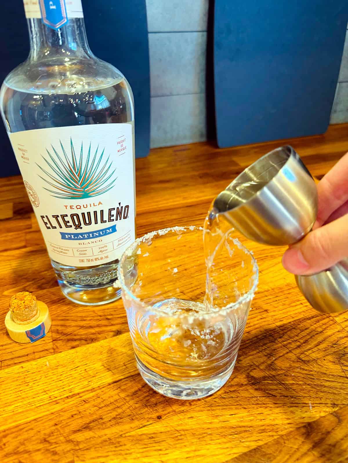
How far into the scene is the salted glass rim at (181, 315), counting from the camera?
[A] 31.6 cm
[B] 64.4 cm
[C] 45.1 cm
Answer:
A
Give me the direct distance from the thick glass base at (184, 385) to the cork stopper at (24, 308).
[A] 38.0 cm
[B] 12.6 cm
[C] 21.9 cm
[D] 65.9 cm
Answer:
B
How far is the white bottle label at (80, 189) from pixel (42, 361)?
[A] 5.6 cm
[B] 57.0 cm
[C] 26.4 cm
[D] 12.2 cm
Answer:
D
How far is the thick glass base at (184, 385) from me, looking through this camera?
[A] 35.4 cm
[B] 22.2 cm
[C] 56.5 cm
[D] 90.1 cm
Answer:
A
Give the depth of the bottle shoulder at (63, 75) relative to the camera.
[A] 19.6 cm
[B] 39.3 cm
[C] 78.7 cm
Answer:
B
